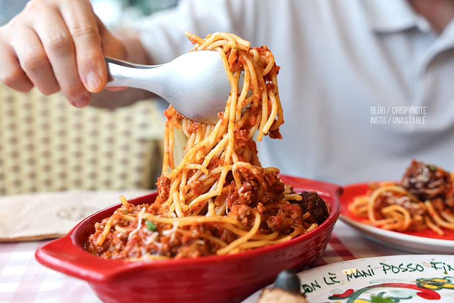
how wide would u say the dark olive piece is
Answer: 1.5 cm
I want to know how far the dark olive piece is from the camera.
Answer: 34.8 cm
